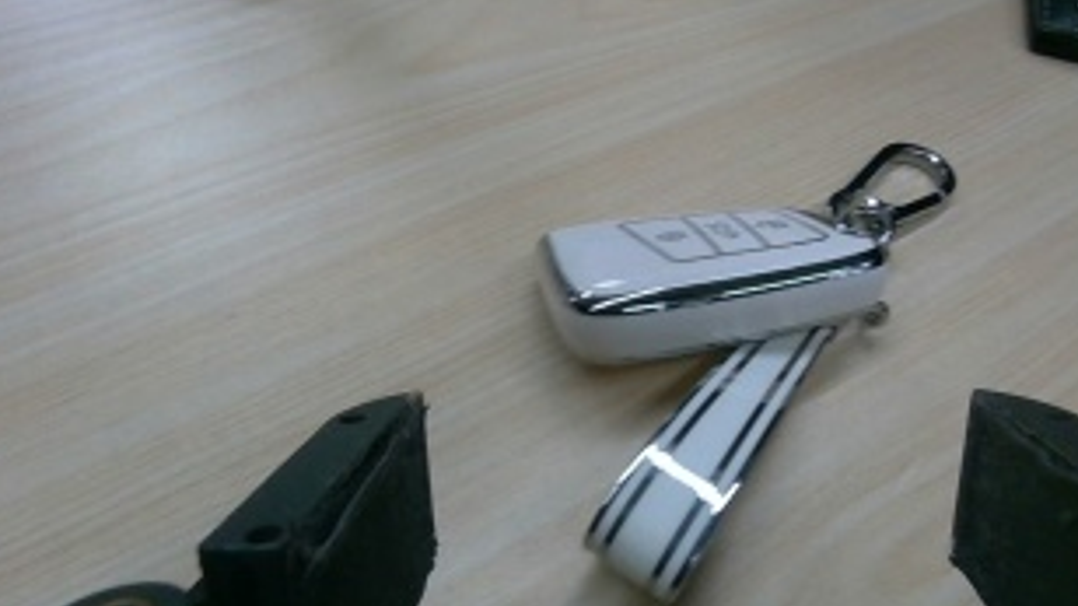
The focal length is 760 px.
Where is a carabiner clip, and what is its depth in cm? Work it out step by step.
Pixel: (852, 204)
Edges: (866, 164), (916, 218)
Size in pixels = √((916 - 866)² + (218 - 164)²) = 74 px
Physical size ≈ 2.0 cm
Depth = focal length · physical size / size in pixels = 760 · 2.0 / 74 = 20.5 cm
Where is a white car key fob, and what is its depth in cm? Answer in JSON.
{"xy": [677, 285], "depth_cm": 14.0}
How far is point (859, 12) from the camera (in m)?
0.249
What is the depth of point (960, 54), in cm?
24.2
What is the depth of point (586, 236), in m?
0.155
